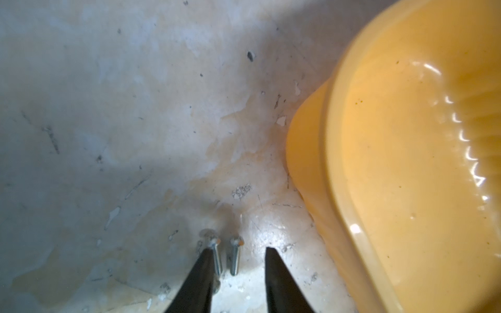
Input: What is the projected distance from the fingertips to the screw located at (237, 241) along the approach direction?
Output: 1.7 cm
